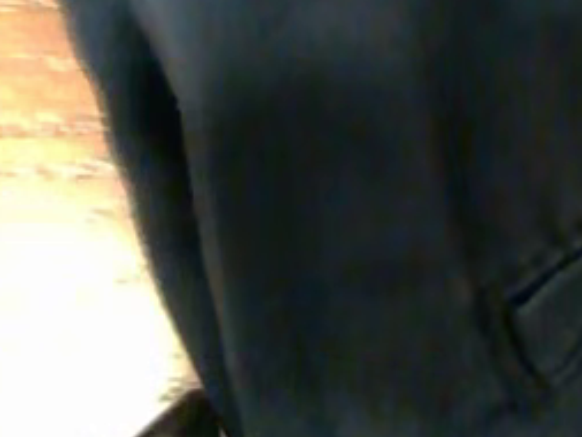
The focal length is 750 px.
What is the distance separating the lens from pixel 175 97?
100mm

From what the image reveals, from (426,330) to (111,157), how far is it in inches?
1.90

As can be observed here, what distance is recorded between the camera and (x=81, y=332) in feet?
0.36

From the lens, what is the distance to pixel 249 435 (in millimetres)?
106

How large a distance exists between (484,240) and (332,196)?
21 mm

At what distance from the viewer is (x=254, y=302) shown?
0.10 meters

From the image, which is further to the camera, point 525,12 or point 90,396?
point 90,396

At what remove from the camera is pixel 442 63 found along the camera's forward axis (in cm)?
9.5

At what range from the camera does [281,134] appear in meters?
0.10

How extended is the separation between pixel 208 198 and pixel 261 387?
0.087 feet

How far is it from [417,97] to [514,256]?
0.03m

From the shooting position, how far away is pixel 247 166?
10.0 cm

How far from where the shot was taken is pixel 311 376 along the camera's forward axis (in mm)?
104

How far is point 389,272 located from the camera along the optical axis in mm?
101

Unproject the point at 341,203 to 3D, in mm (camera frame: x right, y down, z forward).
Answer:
(7, -2, 100)

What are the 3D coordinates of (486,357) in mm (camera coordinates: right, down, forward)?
(27, 19, 100)

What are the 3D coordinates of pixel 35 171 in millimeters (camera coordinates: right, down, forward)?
(-33, -6, 107)

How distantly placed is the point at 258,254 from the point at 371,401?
0.083ft

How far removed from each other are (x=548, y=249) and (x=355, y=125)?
0.03 metres
